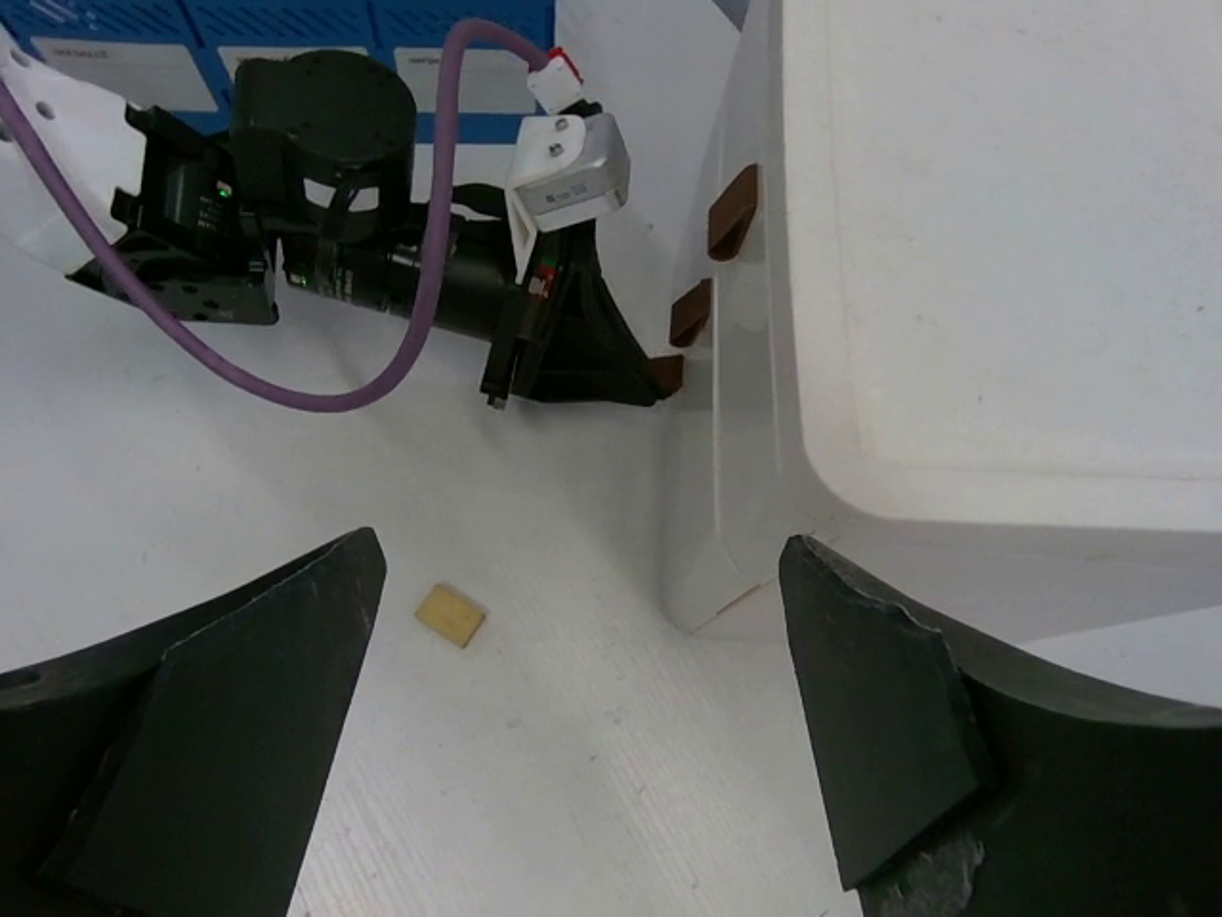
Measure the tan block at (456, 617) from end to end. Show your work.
Real size ≈ 3.3 cm
Opposite edges: (426, 597), (475, 630)
Apparent size = √((475 - 426)² + (630 - 597)²) = 59 px
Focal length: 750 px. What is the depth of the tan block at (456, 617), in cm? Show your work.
Depth = focal length × real size / apparent size = 750 × 3.3 / 59 = 41.9 cm
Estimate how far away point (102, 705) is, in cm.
6.9
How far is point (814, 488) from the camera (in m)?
0.201
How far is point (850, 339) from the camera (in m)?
0.222
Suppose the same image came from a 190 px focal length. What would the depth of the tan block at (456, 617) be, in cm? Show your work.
Depth = focal length × real size / apparent size = 190 × 3.3 / 59 = 10.6 cm
